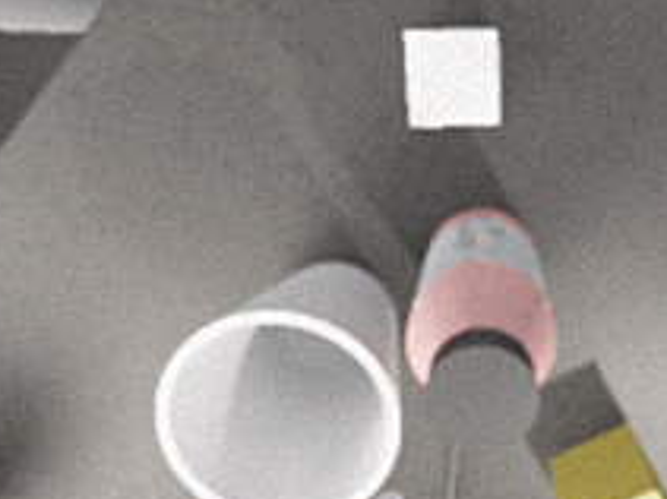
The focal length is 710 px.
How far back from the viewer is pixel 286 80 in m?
0.29

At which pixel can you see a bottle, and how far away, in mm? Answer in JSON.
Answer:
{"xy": [482, 333], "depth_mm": 181}

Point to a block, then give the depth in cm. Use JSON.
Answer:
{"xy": [453, 77], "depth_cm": 23.0}

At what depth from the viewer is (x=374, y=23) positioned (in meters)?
0.27

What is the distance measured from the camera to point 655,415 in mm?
293

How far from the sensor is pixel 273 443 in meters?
0.27

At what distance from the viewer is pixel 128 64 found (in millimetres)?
298

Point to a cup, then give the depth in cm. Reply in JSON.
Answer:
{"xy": [289, 399], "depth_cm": 29.4}

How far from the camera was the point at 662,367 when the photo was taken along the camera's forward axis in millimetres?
286

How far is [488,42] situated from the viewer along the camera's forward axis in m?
0.23
